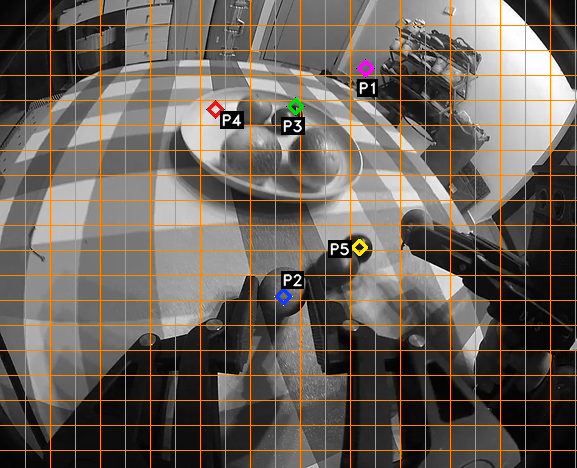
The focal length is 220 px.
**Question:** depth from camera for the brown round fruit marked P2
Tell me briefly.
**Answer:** 4.5 in.

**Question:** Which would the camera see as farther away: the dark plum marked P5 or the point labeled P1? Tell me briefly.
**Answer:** The point labeled P1 sits farther back.

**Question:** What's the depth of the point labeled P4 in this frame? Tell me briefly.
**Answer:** Its depth is about 9.1 in.

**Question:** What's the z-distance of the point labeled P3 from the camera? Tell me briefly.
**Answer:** Close to 10.1 in.

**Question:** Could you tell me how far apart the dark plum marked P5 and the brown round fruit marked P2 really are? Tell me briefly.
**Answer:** Best guess: 3.2 in.

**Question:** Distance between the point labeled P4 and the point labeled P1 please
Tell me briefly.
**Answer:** It's about 91.3 in.

